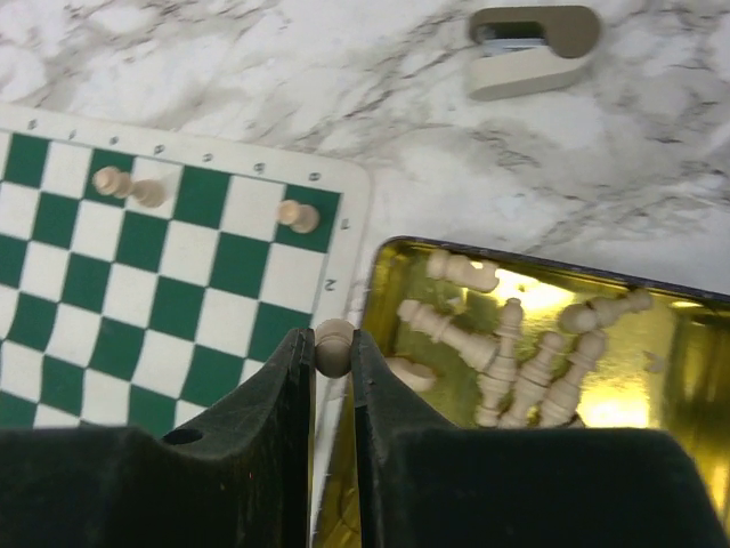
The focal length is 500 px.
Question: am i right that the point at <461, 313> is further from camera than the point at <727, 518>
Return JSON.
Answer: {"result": true}

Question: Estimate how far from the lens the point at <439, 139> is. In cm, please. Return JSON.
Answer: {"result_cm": 28.6}

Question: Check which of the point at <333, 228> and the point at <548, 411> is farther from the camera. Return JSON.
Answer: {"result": "point at <333, 228>"}

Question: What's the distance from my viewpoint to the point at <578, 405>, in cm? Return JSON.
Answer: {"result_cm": 24.9}

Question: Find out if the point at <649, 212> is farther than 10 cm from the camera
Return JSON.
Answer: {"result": true}

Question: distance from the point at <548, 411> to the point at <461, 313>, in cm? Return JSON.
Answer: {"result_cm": 6.6}

